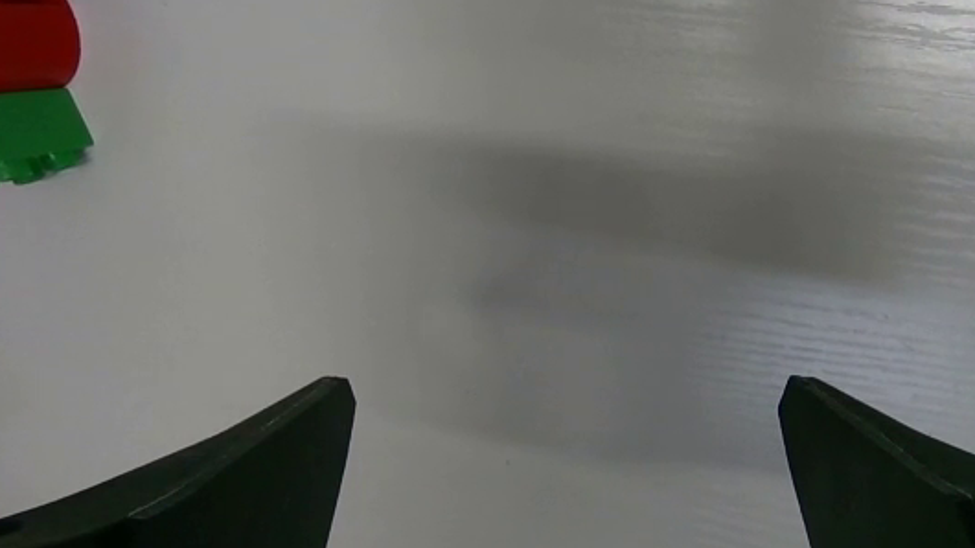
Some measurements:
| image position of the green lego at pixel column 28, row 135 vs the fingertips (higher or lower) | Higher |
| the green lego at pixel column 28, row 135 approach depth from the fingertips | 9.5 centimeters |
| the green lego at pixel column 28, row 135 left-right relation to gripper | Left |
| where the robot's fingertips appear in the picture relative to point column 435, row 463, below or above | Above |
